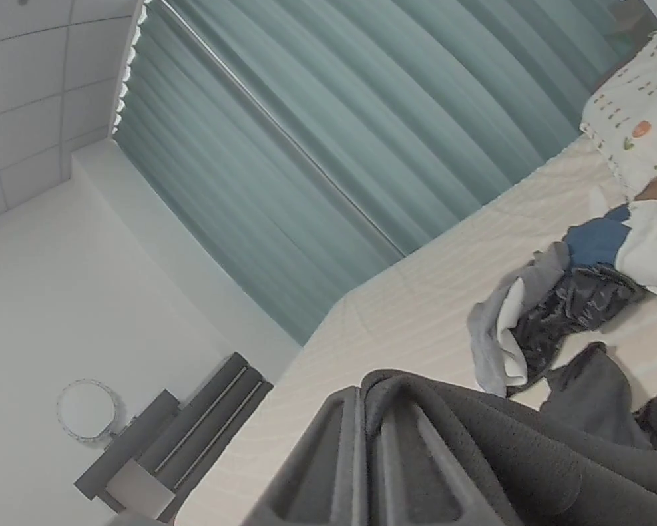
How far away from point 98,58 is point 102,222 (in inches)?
59.25

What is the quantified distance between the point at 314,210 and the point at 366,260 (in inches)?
18.80

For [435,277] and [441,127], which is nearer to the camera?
[435,277]

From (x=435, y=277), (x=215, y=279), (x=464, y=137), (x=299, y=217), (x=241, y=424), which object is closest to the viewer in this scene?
(x=435, y=277)

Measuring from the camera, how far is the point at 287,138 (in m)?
2.031

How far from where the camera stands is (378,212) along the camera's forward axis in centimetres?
203.3

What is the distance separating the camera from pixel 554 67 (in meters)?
1.134

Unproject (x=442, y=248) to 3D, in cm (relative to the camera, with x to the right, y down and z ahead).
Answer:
(46.6, -5.2, 136.3)

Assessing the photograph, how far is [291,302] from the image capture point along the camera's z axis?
9.878 feet

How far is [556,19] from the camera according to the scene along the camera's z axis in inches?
40.02

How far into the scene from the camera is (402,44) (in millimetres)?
1396

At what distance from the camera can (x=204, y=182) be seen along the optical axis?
2678mm

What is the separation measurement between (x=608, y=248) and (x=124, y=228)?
10.863 feet

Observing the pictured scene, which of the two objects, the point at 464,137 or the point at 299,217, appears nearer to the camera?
the point at 464,137

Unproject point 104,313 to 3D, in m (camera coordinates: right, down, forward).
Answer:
(-1.970, 0.493, 2.797)

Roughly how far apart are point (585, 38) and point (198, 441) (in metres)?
3.447

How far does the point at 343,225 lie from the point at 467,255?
47.17 inches

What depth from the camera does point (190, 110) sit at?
2.295m

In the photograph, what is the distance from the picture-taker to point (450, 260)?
119.6cm

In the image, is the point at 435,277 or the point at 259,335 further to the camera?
the point at 259,335

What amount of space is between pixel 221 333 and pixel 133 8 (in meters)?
2.693

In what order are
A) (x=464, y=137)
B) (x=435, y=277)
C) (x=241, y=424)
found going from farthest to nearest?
1. (x=241, y=424)
2. (x=464, y=137)
3. (x=435, y=277)

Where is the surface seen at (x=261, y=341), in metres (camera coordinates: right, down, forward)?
(-0.610, 0.726, 3.161)
